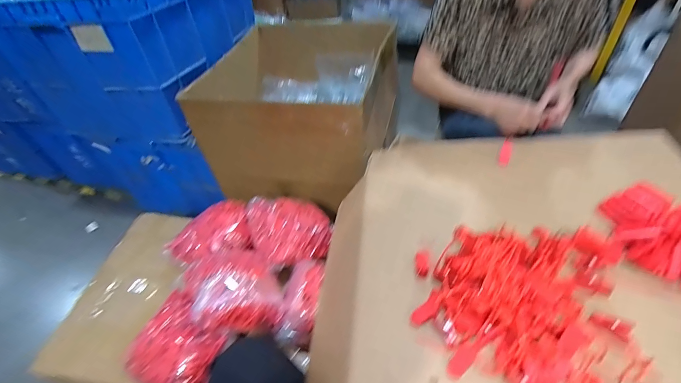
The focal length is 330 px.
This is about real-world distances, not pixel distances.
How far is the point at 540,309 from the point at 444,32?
2.120 feet

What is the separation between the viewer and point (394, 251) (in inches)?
23.27

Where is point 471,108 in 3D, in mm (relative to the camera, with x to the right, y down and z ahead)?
(324, -205, 824)

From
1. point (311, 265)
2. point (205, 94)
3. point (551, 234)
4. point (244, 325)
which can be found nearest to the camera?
point (551, 234)

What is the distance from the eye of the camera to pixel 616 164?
2.147ft

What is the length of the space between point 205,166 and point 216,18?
1.525 feet

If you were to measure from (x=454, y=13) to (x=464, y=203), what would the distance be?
459 mm

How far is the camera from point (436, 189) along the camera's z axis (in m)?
0.686

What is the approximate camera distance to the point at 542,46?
84.2cm

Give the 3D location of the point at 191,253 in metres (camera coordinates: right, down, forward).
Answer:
(-0.350, 0.145, 0.783)

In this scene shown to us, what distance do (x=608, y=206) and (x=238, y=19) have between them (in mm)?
1183

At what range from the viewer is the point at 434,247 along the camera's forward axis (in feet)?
1.945

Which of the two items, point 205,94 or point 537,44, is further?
point 205,94

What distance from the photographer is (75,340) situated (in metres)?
0.801

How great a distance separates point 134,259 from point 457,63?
99.4 centimetres

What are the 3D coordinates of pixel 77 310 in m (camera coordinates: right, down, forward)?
(-0.648, 0.293, 0.821)

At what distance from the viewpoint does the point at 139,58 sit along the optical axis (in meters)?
0.895

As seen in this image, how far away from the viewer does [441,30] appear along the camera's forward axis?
80.6 centimetres

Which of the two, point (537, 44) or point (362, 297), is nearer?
point (362, 297)

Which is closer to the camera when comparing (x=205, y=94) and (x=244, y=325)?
(x=244, y=325)

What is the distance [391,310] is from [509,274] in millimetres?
181

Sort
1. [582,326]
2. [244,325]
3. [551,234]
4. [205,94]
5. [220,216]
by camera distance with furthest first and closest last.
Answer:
1. [205,94]
2. [220,216]
3. [244,325]
4. [551,234]
5. [582,326]

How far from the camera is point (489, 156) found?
749 mm
